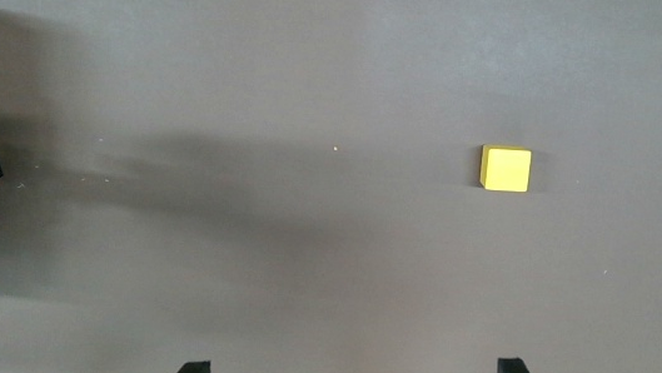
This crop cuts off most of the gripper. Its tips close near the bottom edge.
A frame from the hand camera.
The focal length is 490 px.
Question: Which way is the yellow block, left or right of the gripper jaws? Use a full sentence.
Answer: Horizontally, the yellow block is offset from the gripper to the right.

